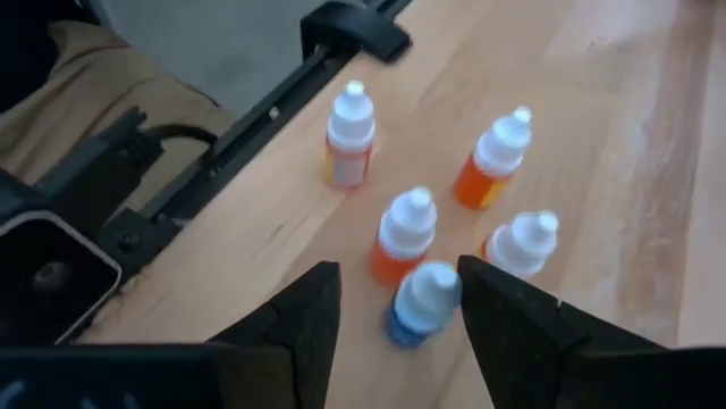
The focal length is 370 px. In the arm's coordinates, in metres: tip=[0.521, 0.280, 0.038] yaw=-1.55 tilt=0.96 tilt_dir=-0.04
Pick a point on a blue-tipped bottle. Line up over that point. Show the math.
Blue-tipped bottle: at (427, 300)
Going straight down, the gripper lands at: (387, 303)
Error right in the picture ≈ 0.006 m
Error up in the picture ≈ -0.012 m
Picture right, in the arm's axes = (cos(yaw), sin(yaw)) = (cos(-1.55), sin(-1.55)) = (0.021, -1.000)
Picture up, in the arm's axes = (-sin(yaw), cos(yaw)) = (1.000, 0.021)
Move = error right * picture right + error up * picture up = 0.006 * (0.021, -1.000) + (-0.012) * (1.000, 0.021) = (-0.012, -0.006) m
New position = tip + move = (0.521, 0.280) + (-0.012, -0.006) = (0.509, 0.274) m
Distance to move = sqrt((-0.012)^2 + (-0.006)^2) = 0.013 m
Lined up already (within 0.02 m)? 0.013 < 0.02, so yes
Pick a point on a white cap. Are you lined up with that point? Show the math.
White cap: at (523, 243)
Going straight down, the gripper lands at: (387, 303)
Error right in the picture ≈ 0.036 m
Error up in the picture ≈ 0.006 m
Picture right, in the arm's axes = (cos(yaw), sin(yaw)) = (cos(-1.55), sin(-1.55)) = (0.021, -1.000)
Picture up, in the arm's axes = (-sin(yaw), cos(yaw)) = (1.000, 0.021)
Move = error right * picture right + error up * picture up = 0.036 * (0.021, -1.000) + 0.006 * (1.000, 0.021) = (0.007, -0.036) m
New position = tip + move = (0.521, 0.280) + (0.007, -0.036) = (0.528, 0.244) m
Distance to move = sqrt(0.007^2 + (-0.036)^2) = 0.037 m
Lined up (within 0.02 m)? 0.037 >= 0.02, so no
